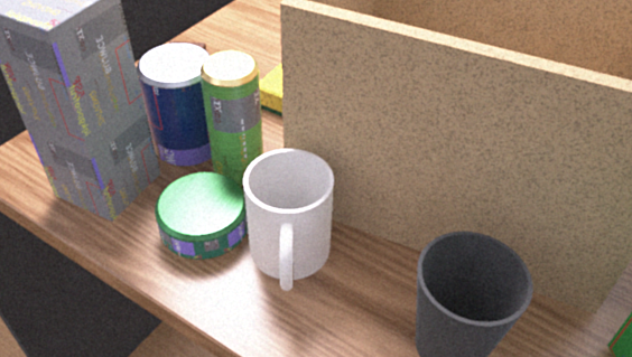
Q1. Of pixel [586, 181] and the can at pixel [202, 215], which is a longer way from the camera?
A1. can at pixel [202, 215]

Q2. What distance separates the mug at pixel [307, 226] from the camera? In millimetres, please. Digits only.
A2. 475

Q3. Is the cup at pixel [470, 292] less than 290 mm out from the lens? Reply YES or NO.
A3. NO

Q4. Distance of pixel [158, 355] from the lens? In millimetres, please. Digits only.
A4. 1272

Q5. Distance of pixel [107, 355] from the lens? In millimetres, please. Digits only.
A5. 1197

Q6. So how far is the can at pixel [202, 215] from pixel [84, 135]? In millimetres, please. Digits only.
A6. 120

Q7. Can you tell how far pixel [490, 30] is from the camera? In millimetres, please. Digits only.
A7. 575

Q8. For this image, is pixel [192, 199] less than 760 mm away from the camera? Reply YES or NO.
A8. YES

